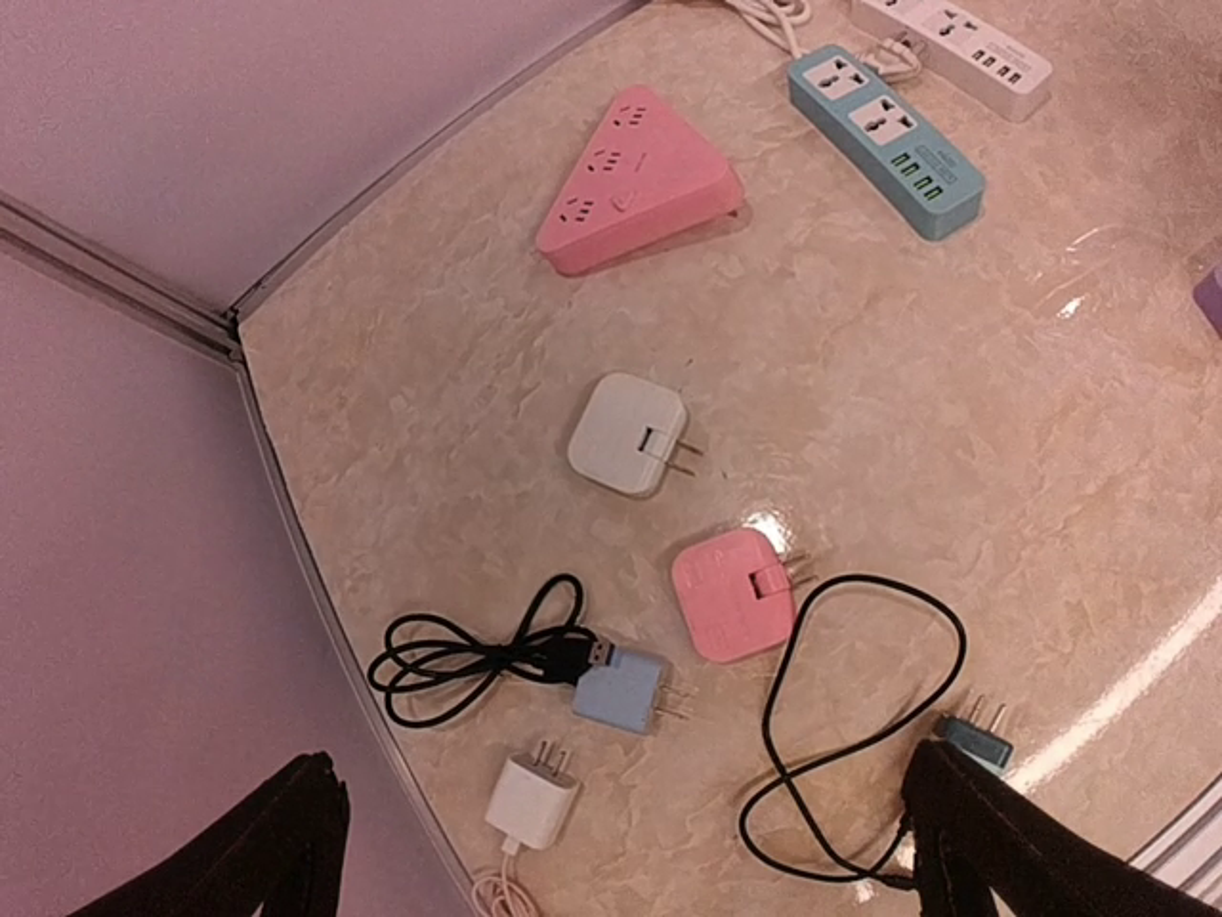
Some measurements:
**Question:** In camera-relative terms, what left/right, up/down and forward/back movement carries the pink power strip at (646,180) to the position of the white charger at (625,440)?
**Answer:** Left: 0.5 in, down: 6.4 in and back: 0.4 in.

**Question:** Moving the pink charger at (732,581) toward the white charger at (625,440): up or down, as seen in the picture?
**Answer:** Up.

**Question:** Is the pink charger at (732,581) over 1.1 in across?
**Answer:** Yep.

